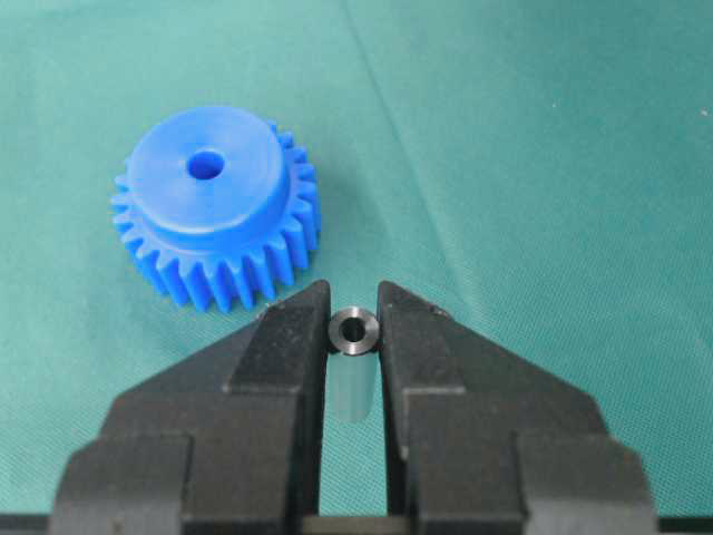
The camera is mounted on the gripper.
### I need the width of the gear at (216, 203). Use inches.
3.0 in.

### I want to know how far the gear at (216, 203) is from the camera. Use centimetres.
25.6 cm.

